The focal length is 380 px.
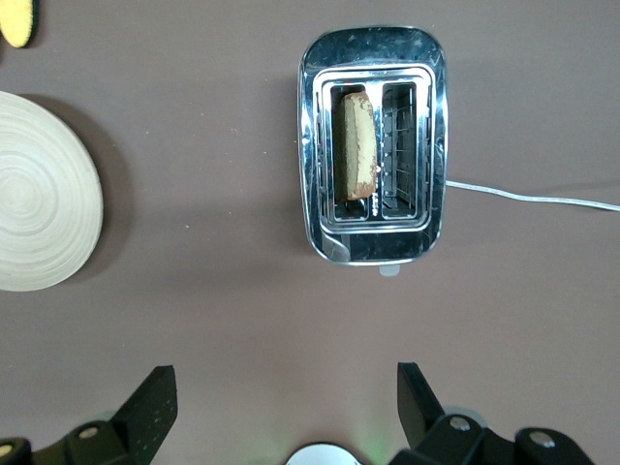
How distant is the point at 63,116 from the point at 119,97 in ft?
0.311

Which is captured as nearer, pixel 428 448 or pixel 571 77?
pixel 428 448

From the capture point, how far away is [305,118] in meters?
0.386

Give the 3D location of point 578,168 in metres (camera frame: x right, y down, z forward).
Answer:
(0.403, -0.100, 0.562)

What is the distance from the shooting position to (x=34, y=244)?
59.0 cm

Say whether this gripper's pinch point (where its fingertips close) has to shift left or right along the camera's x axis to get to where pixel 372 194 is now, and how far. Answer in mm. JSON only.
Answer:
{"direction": "right", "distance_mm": 76}

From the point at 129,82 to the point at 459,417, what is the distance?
0.612m

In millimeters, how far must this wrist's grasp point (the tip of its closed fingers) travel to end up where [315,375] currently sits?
524

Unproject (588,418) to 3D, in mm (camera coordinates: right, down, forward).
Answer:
(490, 328, 660)

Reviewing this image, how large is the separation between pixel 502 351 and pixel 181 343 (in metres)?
0.550

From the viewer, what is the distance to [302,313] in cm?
62.8

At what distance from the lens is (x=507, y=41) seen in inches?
20.71

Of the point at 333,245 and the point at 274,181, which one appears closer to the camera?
the point at 333,245

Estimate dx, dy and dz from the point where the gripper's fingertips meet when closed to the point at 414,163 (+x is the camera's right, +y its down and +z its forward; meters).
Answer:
(0.123, -0.138, 0.248)

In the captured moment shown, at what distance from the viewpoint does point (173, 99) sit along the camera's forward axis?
0.556 metres

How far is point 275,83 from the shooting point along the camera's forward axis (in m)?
0.548

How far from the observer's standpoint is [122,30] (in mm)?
536

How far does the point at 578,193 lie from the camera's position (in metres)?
0.570

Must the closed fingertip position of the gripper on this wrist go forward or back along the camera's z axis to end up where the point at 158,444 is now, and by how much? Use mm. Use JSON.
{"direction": "back", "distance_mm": 33}

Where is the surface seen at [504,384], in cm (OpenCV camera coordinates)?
(33.5, 26.2, 64.8)

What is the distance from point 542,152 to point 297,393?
0.560 metres

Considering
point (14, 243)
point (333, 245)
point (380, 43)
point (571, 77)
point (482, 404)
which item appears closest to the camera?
point (380, 43)

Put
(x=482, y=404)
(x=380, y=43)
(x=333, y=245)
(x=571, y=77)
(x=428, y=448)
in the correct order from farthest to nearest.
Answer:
(x=482, y=404), (x=571, y=77), (x=333, y=245), (x=380, y=43), (x=428, y=448)

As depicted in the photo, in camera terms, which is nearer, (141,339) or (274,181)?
(274,181)

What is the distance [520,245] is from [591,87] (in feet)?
0.811

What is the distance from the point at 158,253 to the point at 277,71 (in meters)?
0.342

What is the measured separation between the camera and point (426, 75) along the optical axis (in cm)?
37.1
